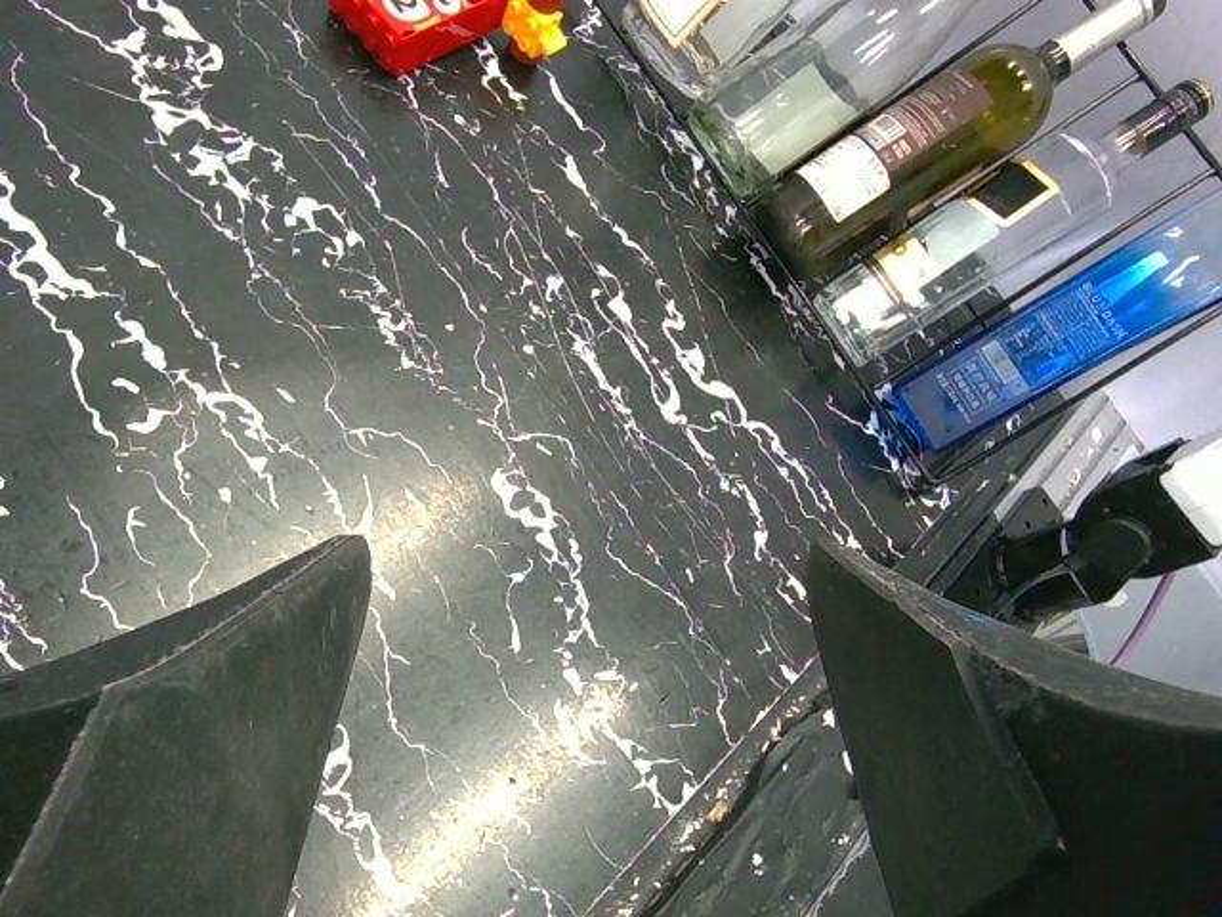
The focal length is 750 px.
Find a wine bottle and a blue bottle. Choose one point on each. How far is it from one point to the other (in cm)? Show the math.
Wine bottle: at (1037, 199), depth ≈ 49.6 cm
Blue bottle: at (1152, 285), depth ≈ 47.4 cm
Offset in the image plane ≈ 8.8 cm
Depth offset = 49.6 − 47.4 = 2.2 cm
Straight-line distance = √(offset in the image plane² + depth offset²) = √(8.8² + 2.2²) = 9.1 cm
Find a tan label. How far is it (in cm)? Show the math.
Location: (944, 104)
Edges: (877, 150), (978, 80)
Size in pixels = √((978 − 877)² + (150 − 80)²) = 123 px
Actual size ≈ 7.8 cm
Depth = focal length × actual size / size in pixels = 750 × 7.8 / 123 = 47.6 cm
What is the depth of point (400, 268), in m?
0.432
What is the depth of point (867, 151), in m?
0.512
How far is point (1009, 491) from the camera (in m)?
0.623
